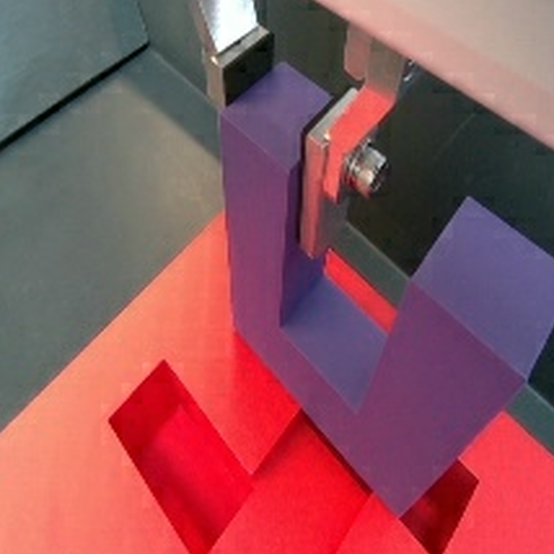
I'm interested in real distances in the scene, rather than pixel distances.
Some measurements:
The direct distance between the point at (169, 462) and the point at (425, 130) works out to 21.1 centimetres.
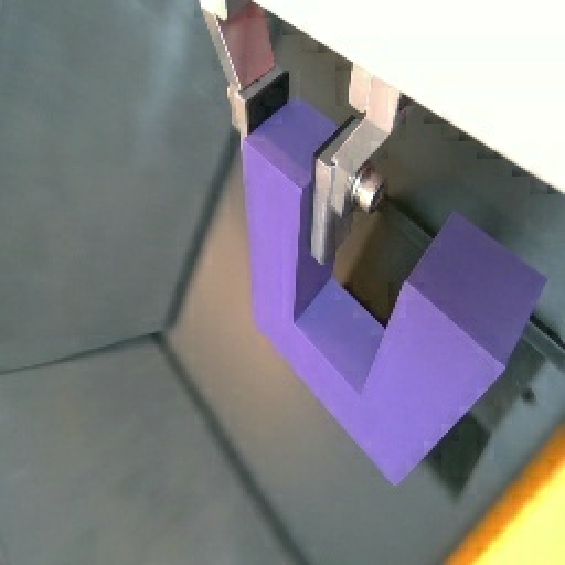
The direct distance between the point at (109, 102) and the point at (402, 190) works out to 25.4 centimetres.
